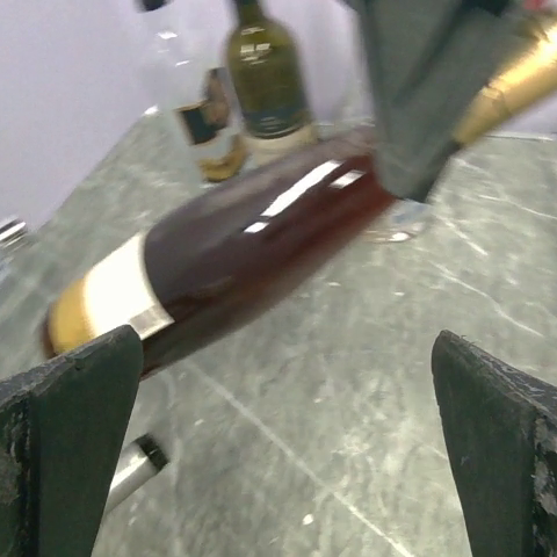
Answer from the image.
- How far is the fingertip position from the bottle @ column 263, row 58 (centimetres)? Just the number.
= 36.8
